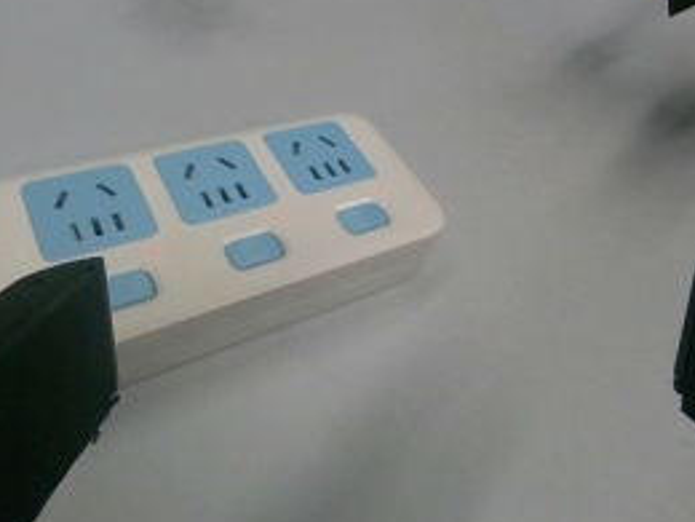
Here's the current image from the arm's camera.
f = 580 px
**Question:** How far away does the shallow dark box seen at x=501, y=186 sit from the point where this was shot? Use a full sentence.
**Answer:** I can't tell, because I don't see any shallow dark box.

**Question:** The strip seen at x=175, y=226 to the point at x=140, y=231, how far? Use a full sentence.
**Answer:** The direct distance between the strip seen at x=175, y=226 and the point at x=140, y=231 works out to 1.1 centimeters.

**Question:** Say the depth of the point at x=175, y=338. Use a full sentence.
**Answer:** The scene depth at the point at x=175, y=338 is 16.7 centimeters.

